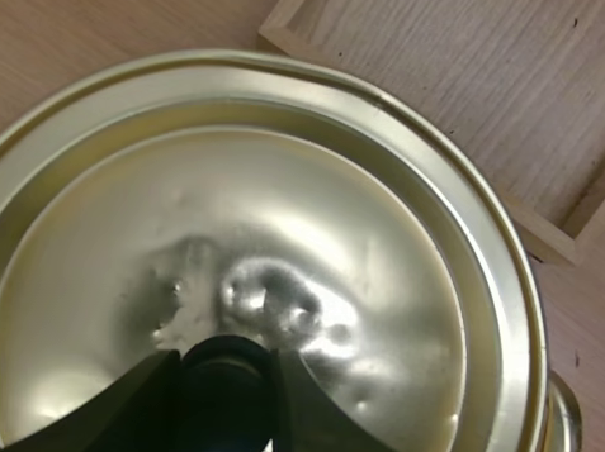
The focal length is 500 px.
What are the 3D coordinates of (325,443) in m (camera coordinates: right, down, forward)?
(0.003, 0.032, 0.070)

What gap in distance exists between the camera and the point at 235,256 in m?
0.140

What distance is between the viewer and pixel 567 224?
21.8cm

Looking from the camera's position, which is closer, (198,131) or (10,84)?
(198,131)

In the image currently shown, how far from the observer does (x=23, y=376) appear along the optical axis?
0.435 feet

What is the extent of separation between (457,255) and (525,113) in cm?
11.1

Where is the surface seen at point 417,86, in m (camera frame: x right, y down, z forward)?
(0.049, -0.059, 0.215)

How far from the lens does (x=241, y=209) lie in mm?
139

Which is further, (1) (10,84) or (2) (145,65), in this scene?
(1) (10,84)

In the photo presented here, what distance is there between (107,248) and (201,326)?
0.034 m

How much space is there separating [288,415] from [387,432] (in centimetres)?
7.0

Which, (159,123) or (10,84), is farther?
(10,84)

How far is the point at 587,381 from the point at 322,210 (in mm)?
174

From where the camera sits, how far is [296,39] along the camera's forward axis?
0.638ft

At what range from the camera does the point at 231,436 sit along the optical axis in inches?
4.30

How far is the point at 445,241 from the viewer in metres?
0.141

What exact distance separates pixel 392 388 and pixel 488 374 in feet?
0.088

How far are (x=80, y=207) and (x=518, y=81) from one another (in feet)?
0.606

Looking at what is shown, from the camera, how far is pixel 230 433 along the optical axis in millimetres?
109

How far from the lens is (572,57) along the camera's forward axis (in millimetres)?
220

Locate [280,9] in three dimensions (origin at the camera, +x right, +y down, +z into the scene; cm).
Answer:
(-0.9, -8.4, 19.4)
